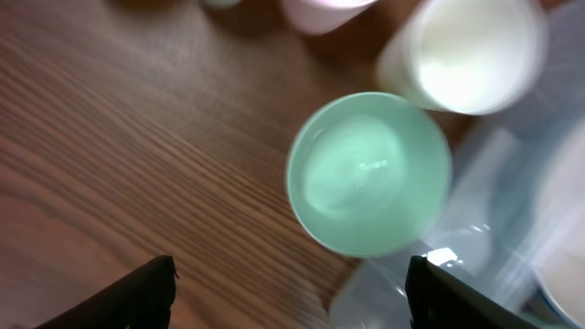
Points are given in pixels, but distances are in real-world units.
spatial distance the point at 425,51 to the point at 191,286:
255 mm
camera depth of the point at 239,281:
263 mm
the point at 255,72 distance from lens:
241 mm
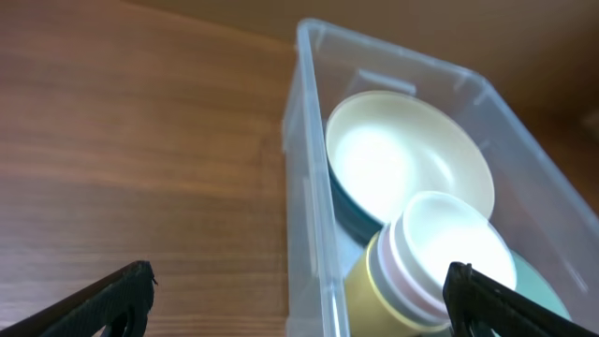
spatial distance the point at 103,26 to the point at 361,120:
397 mm
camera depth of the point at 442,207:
209 mm
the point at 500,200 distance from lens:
362 mm
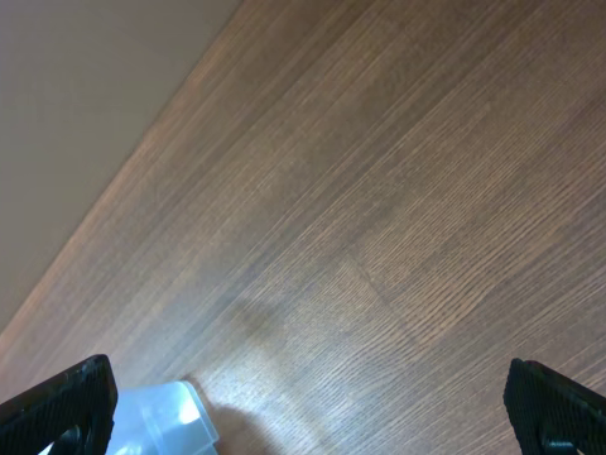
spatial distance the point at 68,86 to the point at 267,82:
198 mm
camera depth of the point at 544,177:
293 mm
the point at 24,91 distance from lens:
399 mm
